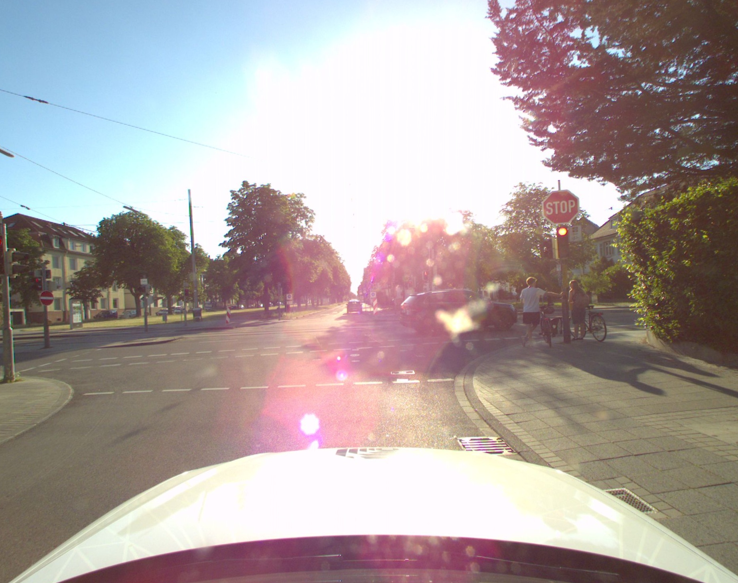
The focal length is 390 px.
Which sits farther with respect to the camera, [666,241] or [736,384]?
[666,241]

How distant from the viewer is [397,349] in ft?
36.5

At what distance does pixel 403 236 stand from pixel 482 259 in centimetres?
789

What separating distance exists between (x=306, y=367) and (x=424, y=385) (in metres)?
3.34

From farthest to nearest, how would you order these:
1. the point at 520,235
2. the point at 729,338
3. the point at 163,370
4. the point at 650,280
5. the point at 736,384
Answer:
the point at 520,235
the point at 163,370
the point at 650,280
the point at 729,338
the point at 736,384

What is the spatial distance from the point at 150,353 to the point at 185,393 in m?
7.22

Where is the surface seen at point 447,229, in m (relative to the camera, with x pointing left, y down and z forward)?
(-7.02, -5.51, 35.04)

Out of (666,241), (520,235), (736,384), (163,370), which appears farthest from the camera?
(520,235)

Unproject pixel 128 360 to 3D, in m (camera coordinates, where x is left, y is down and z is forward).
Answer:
(7.16, 2.02, 11.30)

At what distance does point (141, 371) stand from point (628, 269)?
1209 centimetres

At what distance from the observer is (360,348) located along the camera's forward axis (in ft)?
38.6

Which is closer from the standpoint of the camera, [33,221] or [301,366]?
[301,366]

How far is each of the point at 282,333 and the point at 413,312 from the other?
653 cm

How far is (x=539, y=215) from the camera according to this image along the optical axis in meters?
10.6

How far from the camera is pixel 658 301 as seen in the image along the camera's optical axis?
26.5ft

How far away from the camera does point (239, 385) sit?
7.10 metres

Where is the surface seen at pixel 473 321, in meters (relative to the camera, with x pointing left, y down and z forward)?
(-3.95, 1.14, 14.70)

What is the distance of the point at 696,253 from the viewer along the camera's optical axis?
21.5 ft

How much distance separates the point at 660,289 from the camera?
25.2 feet

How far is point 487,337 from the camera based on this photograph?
42.9 feet

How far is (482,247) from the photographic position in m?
33.6

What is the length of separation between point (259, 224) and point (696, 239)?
39.5 meters

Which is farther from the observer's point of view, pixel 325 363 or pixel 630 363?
pixel 325 363
